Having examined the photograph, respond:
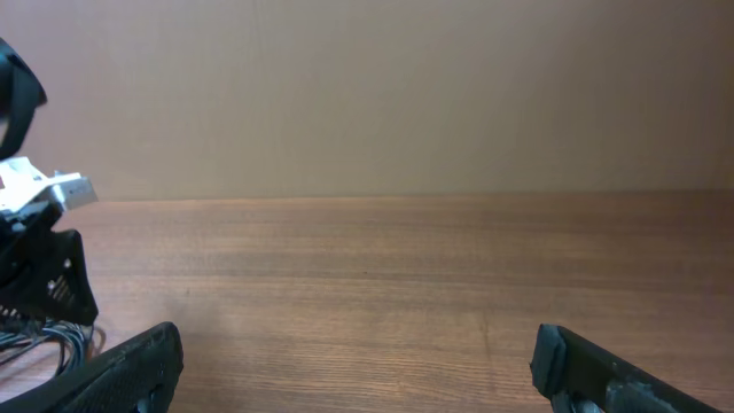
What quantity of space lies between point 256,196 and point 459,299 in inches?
16.63

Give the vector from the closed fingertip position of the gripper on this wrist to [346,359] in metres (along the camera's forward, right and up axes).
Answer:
(0.228, -0.014, -0.099)

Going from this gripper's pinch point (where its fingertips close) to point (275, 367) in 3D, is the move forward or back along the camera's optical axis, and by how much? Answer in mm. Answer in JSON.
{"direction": "forward", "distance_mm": 225}

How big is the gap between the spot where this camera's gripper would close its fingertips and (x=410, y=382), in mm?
233

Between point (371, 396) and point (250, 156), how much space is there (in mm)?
461

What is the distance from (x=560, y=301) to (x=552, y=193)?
0.923 feet

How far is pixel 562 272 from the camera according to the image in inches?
16.30

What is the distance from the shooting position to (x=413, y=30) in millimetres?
521

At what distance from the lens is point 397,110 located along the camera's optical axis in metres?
0.574

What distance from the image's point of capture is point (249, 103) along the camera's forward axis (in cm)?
59.2

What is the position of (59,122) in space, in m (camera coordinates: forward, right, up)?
(0.641, -0.530, 0.145)

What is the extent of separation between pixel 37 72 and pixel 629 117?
934mm

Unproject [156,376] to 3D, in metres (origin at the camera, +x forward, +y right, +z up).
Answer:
(0.083, -0.046, -0.039)

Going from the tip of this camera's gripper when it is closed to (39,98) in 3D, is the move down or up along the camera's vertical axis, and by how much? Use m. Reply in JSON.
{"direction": "up", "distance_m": 0.111}

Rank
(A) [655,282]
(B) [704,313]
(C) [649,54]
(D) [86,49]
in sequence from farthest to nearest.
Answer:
(D) [86,49], (C) [649,54], (A) [655,282], (B) [704,313]

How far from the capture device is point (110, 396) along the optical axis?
0.225 feet

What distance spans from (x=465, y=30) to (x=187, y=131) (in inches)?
18.39

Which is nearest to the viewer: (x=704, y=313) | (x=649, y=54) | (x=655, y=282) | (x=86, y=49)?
(x=704, y=313)

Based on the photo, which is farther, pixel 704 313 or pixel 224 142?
pixel 224 142

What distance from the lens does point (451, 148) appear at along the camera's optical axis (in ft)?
1.944

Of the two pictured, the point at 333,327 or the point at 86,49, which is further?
the point at 86,49

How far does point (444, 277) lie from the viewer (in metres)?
0.421

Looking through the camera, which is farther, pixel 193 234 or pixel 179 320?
pixel 193 234

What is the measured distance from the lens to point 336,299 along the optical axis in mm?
398

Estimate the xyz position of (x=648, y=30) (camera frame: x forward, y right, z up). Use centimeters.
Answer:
(49.3, 38.2, 23.5)

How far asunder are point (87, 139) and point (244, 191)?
0.290m

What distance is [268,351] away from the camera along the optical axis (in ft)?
1.106
